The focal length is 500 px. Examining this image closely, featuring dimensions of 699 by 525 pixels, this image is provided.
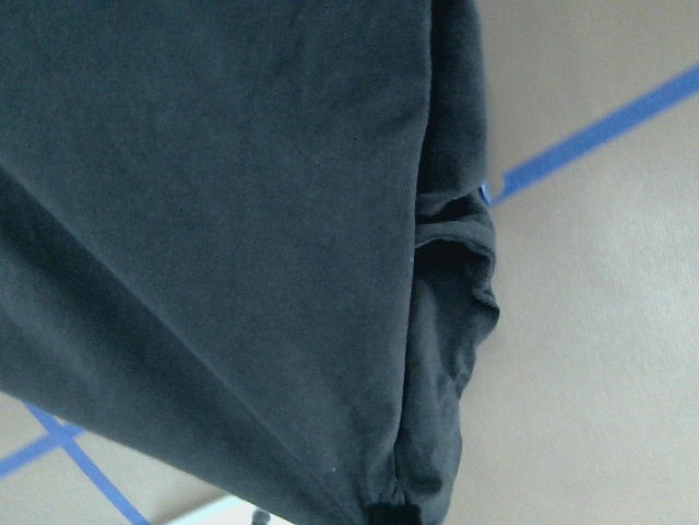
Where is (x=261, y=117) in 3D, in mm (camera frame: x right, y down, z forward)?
(-36, -58, 206)

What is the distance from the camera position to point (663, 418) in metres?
0.26

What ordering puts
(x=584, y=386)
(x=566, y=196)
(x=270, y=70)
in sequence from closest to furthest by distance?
(x=270, y=70)
(x=566, y=196)
(x=584, y=386)

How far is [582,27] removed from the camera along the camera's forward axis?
0.21 meters

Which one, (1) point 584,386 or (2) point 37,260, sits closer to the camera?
(2) point 37,260

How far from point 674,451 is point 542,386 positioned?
0.08 m

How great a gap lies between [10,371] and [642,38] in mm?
313

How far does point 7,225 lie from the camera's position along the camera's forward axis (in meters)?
0.22

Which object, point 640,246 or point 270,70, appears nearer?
point 270,70

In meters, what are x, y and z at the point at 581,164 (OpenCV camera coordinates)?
(0.103, -0.043, 0.225)

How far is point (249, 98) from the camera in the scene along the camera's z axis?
205 mm

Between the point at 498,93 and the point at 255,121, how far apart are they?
0.10 m

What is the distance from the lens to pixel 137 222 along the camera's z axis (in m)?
0.21

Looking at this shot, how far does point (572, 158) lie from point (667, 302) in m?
0.08

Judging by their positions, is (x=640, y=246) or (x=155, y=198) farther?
(x=640, y=246)

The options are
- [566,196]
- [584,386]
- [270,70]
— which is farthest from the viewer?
[584,386]

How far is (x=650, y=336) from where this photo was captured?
0.24m

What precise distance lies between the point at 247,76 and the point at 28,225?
4.67 inches

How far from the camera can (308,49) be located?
200mm

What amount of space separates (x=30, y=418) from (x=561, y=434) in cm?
31.0

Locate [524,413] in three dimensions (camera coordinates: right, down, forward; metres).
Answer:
(0.092, 0.081, 0.268)

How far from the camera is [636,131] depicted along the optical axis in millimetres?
218

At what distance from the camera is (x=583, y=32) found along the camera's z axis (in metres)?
0.21
